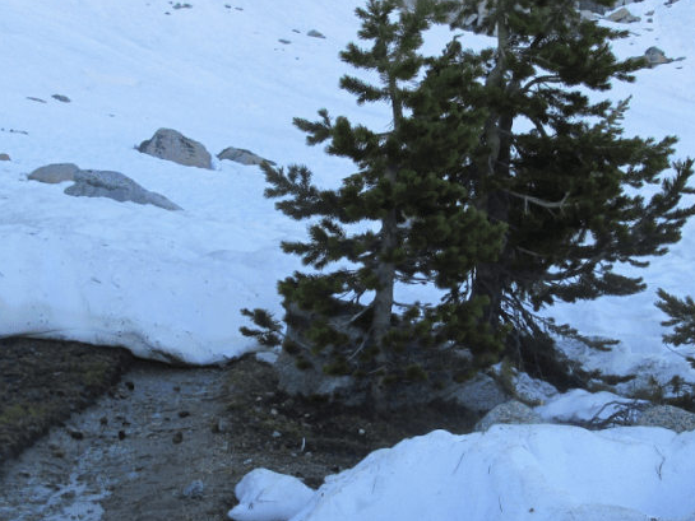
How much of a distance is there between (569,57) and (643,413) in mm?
3788

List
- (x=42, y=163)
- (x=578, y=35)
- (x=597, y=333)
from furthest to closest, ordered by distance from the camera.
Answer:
(x=42, y=163) > (x=597, y=333) > (x=578, y=35)

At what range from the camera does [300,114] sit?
3551cm

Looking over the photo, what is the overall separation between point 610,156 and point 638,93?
118ft

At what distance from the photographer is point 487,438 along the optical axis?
4.40m

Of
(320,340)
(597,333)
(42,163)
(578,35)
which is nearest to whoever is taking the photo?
(320,340)

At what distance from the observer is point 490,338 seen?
23.5 ft

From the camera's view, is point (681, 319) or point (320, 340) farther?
point (681, 319)

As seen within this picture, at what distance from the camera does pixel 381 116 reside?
34772 mm

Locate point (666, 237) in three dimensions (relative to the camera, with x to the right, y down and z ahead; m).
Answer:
(3.75, -0.27, 8.95)

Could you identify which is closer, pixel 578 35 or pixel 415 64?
pixel 415 64

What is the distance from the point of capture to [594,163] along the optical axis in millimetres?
8478

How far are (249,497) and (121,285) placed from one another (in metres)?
5.41

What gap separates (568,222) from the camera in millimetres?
8511

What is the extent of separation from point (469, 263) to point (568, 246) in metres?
2.11

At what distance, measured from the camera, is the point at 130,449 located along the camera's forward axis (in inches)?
278

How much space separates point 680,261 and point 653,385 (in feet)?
27.6

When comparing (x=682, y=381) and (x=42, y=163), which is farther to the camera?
(x=42, y=163)

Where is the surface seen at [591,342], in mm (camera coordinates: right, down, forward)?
(3208, 1068, 10090)

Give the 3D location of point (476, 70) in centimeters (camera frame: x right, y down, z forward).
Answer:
(136, -201, 805)

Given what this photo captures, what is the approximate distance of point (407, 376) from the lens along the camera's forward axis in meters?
7.46

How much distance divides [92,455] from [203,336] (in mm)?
3340

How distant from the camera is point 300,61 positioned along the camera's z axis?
44651 millimetres
